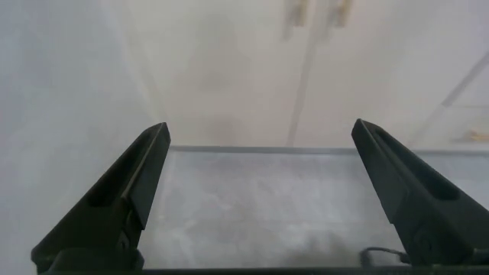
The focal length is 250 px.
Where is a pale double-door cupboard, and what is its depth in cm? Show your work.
Pixel: (229, 69)
Endpoints: (140, 74), (471, 74)
Span in pixels = 471 - 140 = 331 px
Real span ~ 80.0 cm
Distance from the camera = focal length * real span / span in pixels = 250 * 80.0 / 331 = 60.4 cm
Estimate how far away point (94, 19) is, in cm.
45.8
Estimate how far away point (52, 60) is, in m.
0.371
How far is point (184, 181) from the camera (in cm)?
88.1
